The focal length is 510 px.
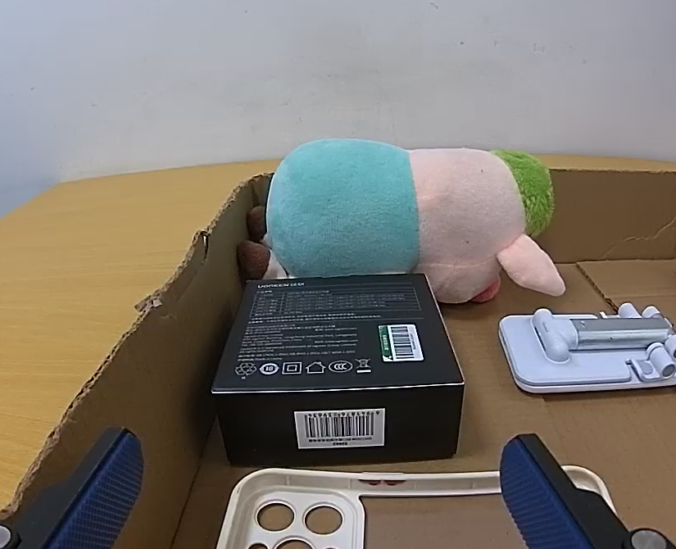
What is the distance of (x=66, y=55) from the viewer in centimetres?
74.4

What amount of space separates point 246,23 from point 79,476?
803mm

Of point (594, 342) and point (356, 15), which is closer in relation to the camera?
point (594, 342)

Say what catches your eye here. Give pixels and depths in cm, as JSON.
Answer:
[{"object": "matte black rectangular box", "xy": [338, 359], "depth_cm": 20.6}, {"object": "folded white plastic phone stand", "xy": [592, 355], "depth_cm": 24.5}, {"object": "soft plush toy", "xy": [400, 220], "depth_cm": 28.6}]

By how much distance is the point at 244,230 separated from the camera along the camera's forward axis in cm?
32.1

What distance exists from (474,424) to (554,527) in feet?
0.501

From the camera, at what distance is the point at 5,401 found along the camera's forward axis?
255 millimetres

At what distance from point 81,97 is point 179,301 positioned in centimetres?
76.3

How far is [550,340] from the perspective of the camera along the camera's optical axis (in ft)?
0.817

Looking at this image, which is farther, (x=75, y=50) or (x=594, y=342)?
(x=75, y=50)

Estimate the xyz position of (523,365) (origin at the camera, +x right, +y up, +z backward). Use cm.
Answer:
(9.6, -4.7, -24.8)

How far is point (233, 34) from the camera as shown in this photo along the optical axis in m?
0.750

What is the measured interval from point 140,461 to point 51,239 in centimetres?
51.6

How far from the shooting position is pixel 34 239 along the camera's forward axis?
0.536 metres

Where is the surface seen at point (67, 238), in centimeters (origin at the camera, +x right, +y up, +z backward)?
(-31.4, 4.5, -52.8)

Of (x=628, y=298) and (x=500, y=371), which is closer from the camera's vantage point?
(x=500, y=371)

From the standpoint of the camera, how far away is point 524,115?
2.667 feet

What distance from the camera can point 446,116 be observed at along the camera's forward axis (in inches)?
32.09
